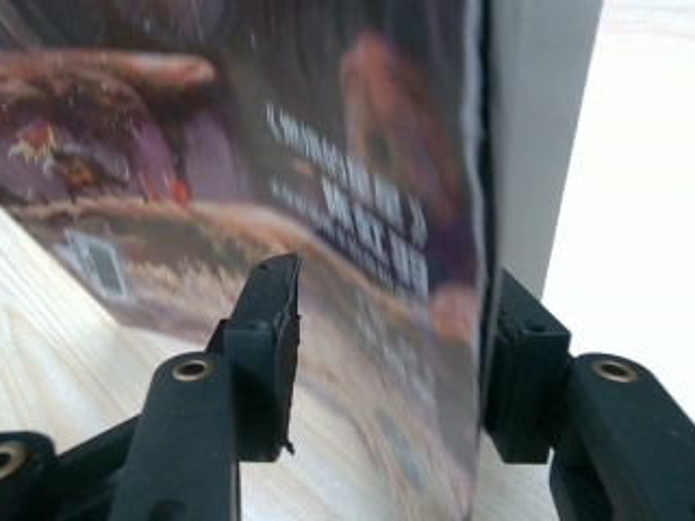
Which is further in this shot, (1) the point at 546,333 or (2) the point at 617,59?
(2) the point at 617,59

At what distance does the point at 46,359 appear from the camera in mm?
220

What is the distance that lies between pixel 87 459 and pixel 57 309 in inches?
8.38

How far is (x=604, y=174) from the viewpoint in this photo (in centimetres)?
23.1

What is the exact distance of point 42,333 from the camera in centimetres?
23.2

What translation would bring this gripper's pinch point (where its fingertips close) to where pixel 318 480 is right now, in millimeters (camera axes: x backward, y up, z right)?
(-49, -69, -15)

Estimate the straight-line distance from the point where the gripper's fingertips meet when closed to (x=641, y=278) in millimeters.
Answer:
136

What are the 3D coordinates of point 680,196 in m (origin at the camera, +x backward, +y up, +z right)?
(-0.213, 0.028, 0.148)

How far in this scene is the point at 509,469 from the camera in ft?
0.500

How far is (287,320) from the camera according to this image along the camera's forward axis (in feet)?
0.261

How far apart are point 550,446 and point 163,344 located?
179 millimetres

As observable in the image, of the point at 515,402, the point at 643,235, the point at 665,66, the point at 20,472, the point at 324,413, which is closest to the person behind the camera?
the point at 20,472

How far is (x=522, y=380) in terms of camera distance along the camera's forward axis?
0.074 m

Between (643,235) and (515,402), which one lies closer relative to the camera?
(515,402)

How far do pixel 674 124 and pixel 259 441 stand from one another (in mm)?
266

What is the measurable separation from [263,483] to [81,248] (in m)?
0.118

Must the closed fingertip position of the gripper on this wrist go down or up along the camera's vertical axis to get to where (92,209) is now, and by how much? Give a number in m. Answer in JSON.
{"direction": "up", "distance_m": 0.025}

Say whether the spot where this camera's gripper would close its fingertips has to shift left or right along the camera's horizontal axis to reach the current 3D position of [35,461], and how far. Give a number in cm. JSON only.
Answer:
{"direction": "left", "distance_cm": 4.2}

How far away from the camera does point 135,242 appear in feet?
0.564

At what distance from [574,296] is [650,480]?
152 mm

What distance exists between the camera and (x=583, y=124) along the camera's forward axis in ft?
0.850

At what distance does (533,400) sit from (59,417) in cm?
20.0

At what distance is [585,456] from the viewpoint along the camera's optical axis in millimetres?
68

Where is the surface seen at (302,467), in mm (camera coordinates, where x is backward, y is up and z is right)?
(-165, -73, -16)

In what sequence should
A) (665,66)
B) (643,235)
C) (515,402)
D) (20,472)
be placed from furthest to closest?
(665,66)
(643,235)
(515,402)
(20,472)

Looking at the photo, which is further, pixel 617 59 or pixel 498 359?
pixel 617 59

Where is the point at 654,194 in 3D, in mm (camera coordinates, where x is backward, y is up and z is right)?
(-217, 30, 139)
